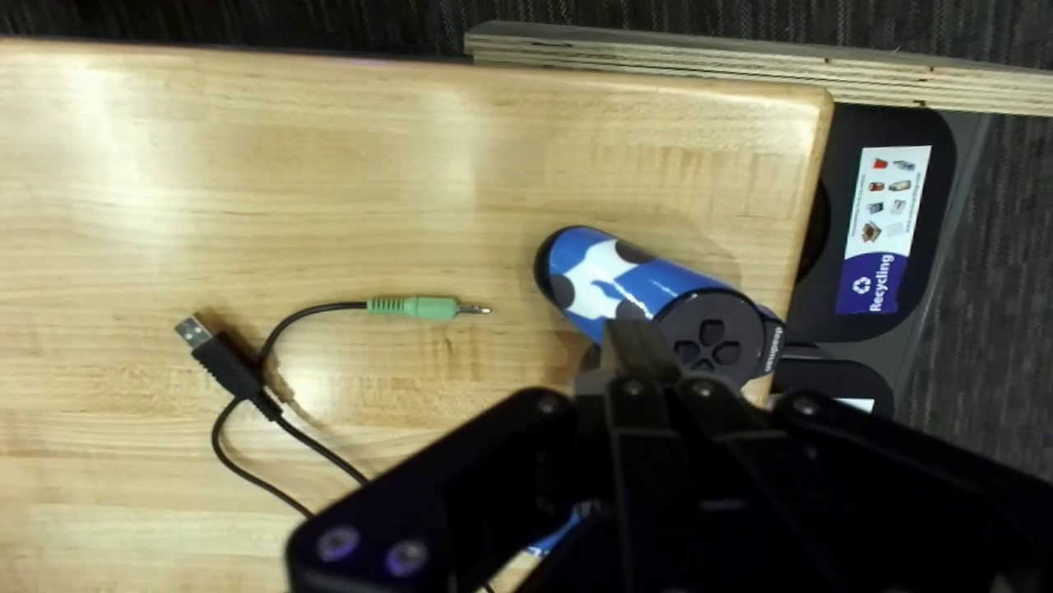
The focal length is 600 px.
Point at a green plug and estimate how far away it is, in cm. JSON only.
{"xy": [415, 307], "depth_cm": 24.8}
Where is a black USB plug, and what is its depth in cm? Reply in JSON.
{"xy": [226, 366], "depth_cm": 25.4}
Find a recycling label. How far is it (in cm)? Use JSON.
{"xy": [882, 235], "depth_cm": 72.9}
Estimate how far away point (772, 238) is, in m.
0.247
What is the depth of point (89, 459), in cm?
28.6
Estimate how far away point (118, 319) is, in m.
0.261
